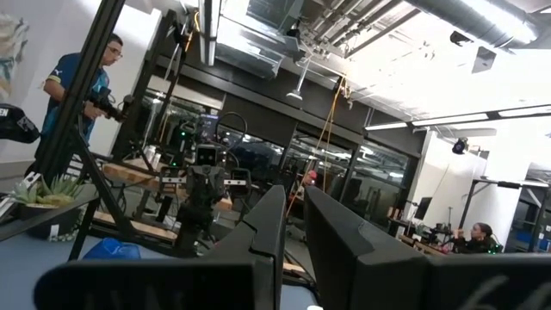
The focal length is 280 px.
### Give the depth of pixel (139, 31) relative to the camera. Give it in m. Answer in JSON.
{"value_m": 3.229}

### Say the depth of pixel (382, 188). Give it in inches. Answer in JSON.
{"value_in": 172.2}

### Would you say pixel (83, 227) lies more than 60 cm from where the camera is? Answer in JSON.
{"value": false}

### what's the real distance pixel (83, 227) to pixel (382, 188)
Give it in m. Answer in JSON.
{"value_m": 4.479}

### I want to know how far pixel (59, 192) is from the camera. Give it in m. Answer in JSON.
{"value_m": 0.598}

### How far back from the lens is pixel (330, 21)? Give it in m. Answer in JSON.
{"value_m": 3.187}

